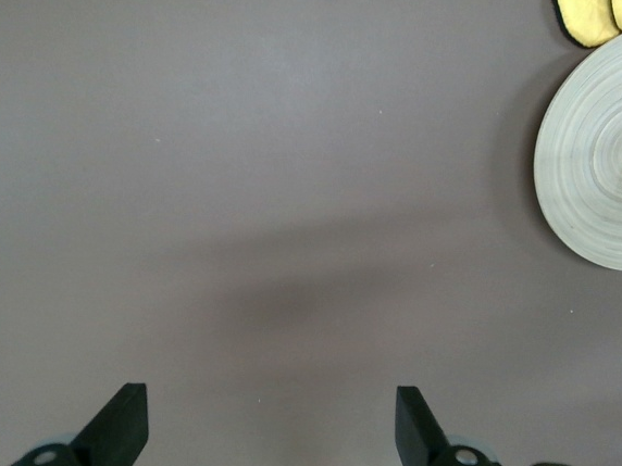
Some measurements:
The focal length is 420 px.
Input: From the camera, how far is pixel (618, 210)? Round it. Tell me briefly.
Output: Looks like 21 in.
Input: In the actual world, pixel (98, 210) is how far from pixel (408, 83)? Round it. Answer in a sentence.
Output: The distance is about 17 in.
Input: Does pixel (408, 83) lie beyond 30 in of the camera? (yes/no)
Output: no
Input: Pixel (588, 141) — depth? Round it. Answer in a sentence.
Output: Pixel (588, 141) sits about 21 in away.
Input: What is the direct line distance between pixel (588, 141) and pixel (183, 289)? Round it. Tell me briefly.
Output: 22 in or so.
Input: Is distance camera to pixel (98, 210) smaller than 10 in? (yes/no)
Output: no
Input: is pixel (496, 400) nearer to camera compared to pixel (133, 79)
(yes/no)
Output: no
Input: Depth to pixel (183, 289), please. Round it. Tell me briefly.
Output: Close to 22 in.
